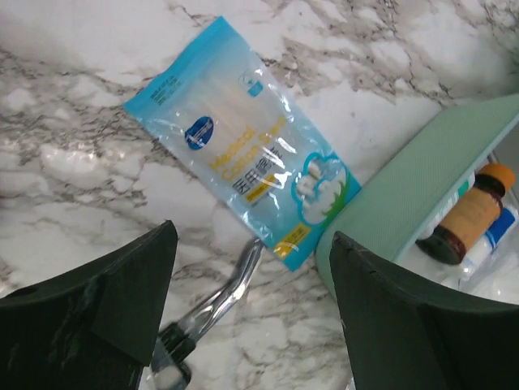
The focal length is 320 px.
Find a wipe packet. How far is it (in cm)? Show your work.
Pixel: (216, 109)
Edge pixels: (173, 62), (331, 220)
Size in the image = sqrt((331 - 173)**2 + (220 - 62)**2) = 223 px
Actual size ~ 16.8 cm
Depth = focal length * actual size / size in the image = 320 * 16.8 / 223 = 24.1 cm
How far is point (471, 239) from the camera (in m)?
0.26
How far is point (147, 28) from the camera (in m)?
0.21
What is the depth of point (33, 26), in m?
0.19
